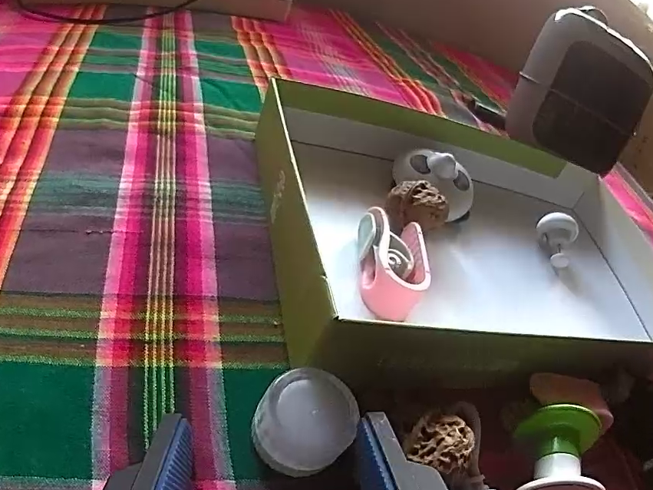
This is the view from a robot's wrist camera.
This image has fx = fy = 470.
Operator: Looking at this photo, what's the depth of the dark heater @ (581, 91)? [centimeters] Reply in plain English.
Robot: From where the picture was taken, the dark heater @ (581, 91) is about 28.1 cm away.
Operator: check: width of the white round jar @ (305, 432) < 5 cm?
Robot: Yes.
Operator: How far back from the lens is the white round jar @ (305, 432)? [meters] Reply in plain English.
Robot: The z-distance from the camera to the white round jar @ (305, 432) is 0.119 m.
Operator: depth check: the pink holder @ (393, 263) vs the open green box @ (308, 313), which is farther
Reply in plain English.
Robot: Comparing the pink holder @ (393, 263) with the open green box @ (308, 313), the object at greater depth is the pink holder.
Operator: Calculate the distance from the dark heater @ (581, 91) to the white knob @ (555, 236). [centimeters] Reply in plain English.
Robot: The white knob @ (555, 236) lies at a distance from the dark heater @ (581, 91) of about 15.7 cm.
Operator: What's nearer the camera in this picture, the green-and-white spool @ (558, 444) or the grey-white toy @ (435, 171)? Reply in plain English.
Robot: The green-and-white spool @ (558, 444) and the grey-white toy @ (435, 171) differ in depth, and the closer of them is the green-and-white spool.
